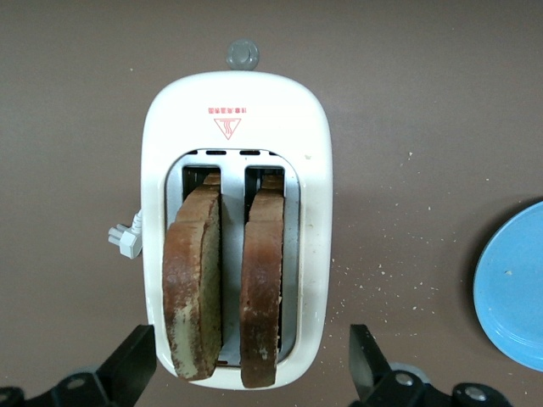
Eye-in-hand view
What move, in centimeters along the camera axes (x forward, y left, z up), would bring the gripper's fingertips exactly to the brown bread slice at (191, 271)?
(-1.2, 2.8, 3.2)

